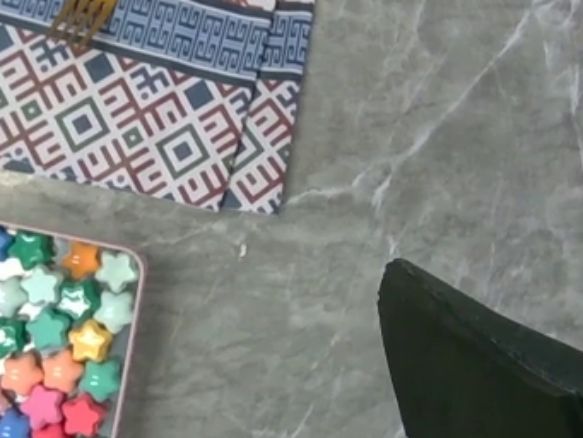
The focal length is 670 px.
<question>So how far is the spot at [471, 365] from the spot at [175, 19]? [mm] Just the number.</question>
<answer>341</answer>
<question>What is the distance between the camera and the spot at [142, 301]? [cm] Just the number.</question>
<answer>38.7</answer>
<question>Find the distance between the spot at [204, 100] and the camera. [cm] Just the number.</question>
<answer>39.9</answer>
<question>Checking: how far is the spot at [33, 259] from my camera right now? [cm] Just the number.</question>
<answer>35.7</answer>
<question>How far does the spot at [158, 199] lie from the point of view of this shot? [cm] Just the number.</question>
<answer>39.2</answer>
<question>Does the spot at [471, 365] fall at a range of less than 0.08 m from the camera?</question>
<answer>No</answer>
